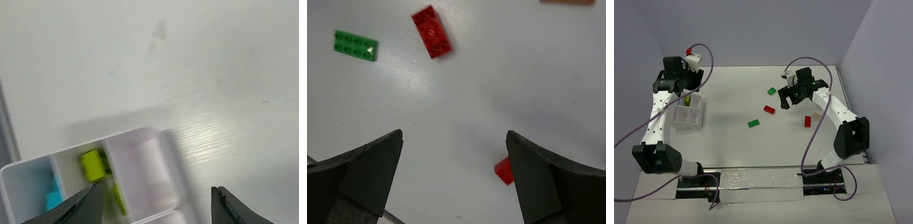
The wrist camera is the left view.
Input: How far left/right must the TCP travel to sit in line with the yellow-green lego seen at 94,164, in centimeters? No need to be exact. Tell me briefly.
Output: Roughly 8 centimeters left for the yellow-green lego seen at 94,164.
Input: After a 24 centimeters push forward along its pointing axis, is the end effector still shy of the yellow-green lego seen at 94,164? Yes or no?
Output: No.
